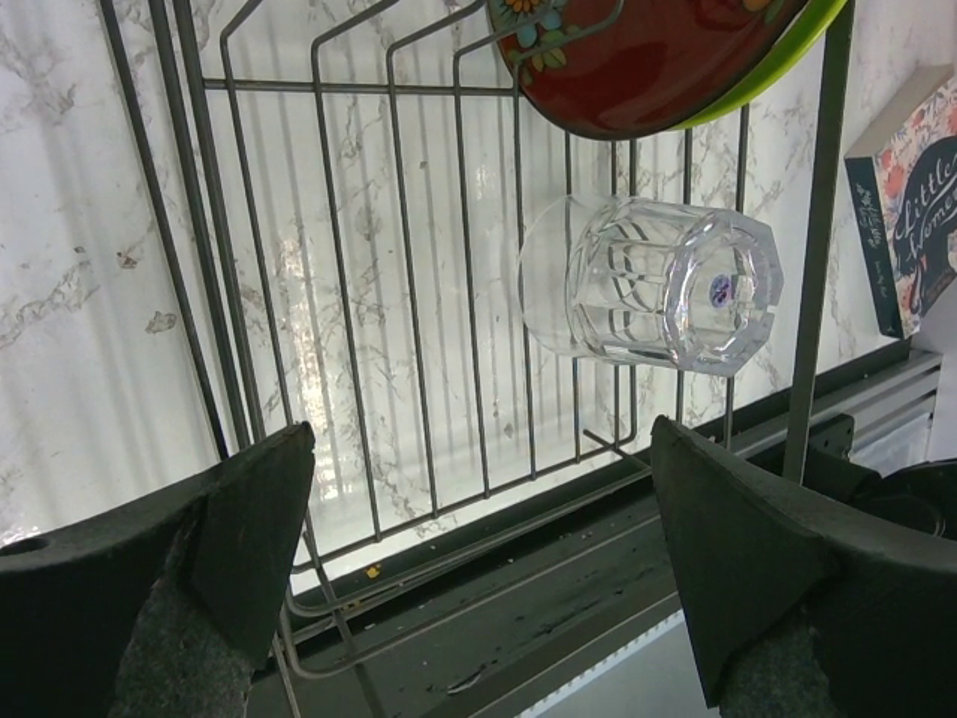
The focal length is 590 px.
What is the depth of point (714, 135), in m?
0.369
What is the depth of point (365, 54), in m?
0.242
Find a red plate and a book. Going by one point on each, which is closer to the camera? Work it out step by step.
Red plate: at (630, 81), depth: about 21.8 cm
Book: at (902, 163), depth: about 46.2 cm
Compare the depths: 21.8 < 46.2
Closer to the camera: red plate
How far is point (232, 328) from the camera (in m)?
0.237
